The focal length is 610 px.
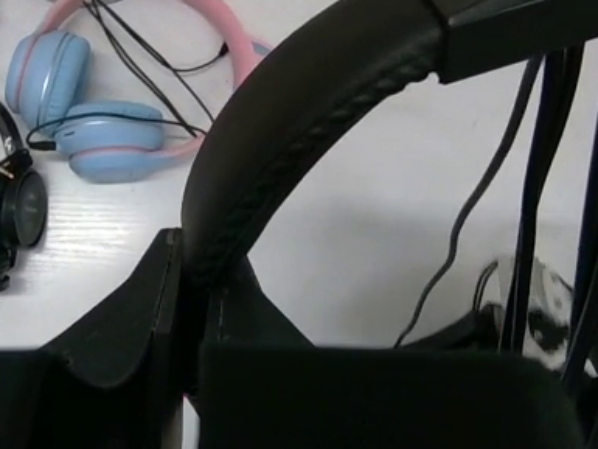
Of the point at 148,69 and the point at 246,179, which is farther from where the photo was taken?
the point at 148,69

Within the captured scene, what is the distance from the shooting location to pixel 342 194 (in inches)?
23.05

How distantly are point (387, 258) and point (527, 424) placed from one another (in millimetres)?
564

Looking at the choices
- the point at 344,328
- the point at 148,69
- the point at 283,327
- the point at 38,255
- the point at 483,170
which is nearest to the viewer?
the point at 283,327

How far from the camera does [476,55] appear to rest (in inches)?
3.59

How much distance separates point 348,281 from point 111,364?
51.6 centimetres

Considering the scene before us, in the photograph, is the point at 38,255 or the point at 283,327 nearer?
the point at 283,327

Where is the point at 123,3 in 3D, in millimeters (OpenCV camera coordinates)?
(-161, -203, 534)

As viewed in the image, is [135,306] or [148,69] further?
[148,69]

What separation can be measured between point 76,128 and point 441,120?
0.356 meters

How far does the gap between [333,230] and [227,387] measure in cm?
54.8

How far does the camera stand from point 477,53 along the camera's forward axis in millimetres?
91

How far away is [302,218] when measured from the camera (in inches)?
22.55

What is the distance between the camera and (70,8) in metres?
0.493

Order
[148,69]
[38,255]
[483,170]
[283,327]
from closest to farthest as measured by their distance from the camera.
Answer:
[283,327] → [38,255] → [148,69] → [483,170]

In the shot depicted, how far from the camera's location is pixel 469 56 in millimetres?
91

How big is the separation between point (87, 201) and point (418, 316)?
1.067ft

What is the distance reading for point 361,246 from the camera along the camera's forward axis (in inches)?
23.13

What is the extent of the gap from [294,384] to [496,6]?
0.071 m

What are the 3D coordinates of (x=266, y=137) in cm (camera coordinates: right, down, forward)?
(-0.5, -1.4, 9.5)

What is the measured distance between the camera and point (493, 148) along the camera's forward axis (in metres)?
0.634

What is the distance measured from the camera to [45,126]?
44.5 cm

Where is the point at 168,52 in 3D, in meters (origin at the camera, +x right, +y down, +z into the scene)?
(-0.120, -0.159, 0.543)
